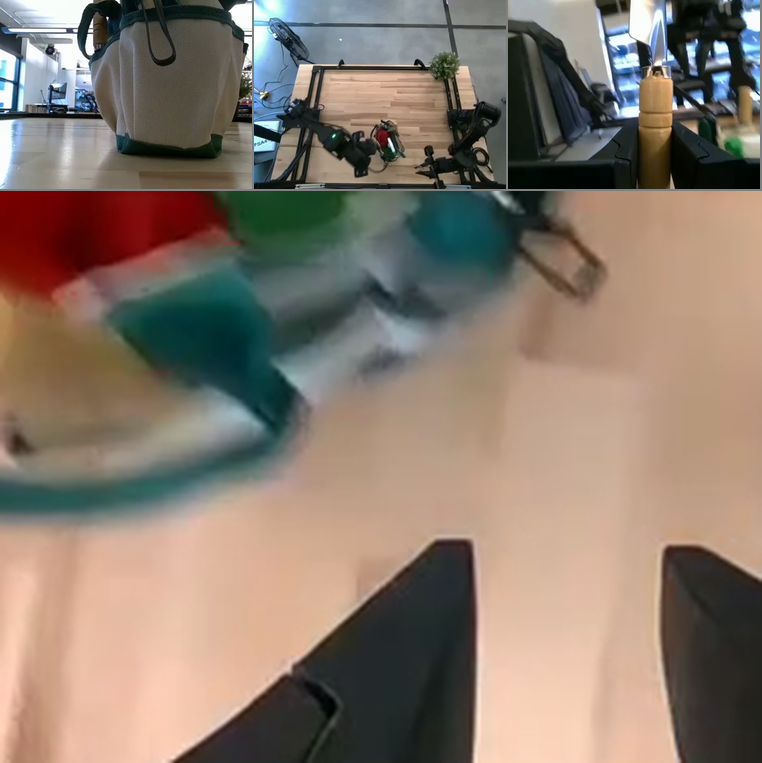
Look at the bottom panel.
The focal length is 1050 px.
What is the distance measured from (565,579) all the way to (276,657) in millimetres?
94

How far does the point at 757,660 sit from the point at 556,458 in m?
0.27

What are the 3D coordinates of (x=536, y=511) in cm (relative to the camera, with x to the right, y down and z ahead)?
(5.1, 1.1, 33.8)

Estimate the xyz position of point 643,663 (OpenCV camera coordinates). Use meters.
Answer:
(0.086, 0.060, 0.339)

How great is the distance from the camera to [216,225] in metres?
0.21

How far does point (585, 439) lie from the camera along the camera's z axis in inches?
13.37

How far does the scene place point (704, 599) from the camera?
0.293 feet

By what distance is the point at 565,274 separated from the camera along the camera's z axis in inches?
13.40

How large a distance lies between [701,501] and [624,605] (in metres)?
0.04

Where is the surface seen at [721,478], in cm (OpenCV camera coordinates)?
(11.3, 0.1, 34.2)

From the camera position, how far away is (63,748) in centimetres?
32.9

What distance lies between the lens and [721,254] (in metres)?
0.34

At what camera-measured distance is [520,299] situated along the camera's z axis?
339 mm

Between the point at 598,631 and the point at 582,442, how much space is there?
0.06 m

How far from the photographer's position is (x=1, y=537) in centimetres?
32.9

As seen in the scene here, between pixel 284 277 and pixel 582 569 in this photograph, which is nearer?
pixel 284 277

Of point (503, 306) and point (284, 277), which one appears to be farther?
point (503, 306)

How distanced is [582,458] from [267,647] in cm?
11.6

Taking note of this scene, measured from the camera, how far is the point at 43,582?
12.99 inches
